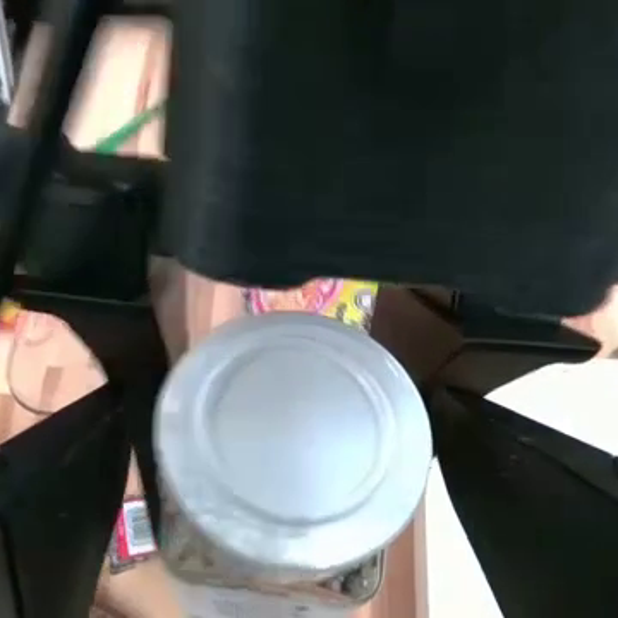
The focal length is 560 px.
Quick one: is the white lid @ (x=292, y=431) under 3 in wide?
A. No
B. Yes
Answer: B
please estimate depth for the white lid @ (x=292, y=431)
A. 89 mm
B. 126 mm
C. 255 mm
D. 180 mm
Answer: A
